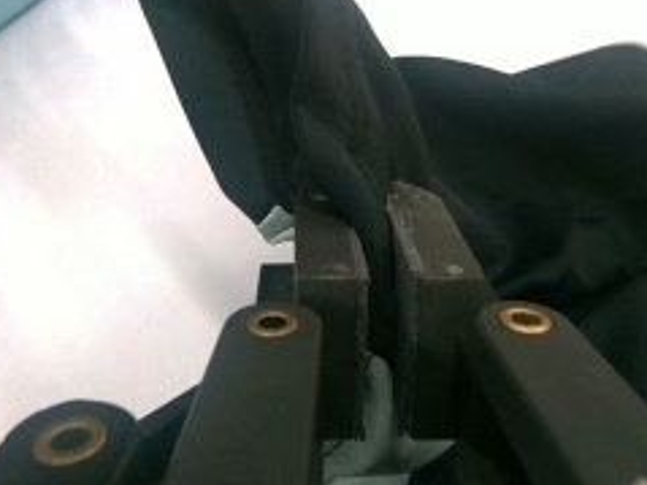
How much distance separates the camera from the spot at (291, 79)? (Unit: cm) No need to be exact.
11 centimetres.
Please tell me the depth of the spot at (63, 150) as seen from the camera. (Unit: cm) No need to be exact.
24 centimetres.
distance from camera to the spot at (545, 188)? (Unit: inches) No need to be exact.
7 inches.
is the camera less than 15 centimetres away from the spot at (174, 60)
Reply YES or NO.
YES.
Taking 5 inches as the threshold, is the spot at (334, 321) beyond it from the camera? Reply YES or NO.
NO.
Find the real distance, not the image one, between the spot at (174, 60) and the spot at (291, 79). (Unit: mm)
27 millimetres.
